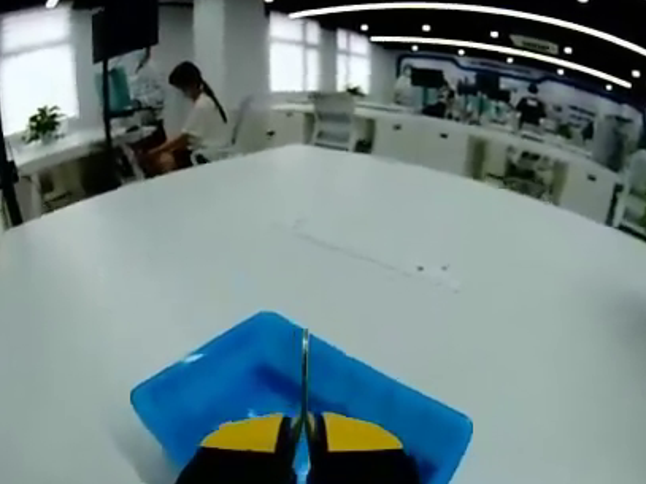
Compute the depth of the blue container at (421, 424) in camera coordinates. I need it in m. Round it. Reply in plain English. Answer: Approximately 0.17m.
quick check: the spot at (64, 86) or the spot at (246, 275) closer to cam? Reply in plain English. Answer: The spot at (246, 275) is nearer the lens.
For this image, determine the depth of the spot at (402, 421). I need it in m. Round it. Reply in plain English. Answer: Around 0.18m.
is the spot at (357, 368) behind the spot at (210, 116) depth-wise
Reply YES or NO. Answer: NO
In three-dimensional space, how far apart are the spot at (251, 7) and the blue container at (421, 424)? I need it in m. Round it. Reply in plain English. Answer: About 4.71m, straight-line.
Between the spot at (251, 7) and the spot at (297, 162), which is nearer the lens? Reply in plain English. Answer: That would be the spot at (297, 162).
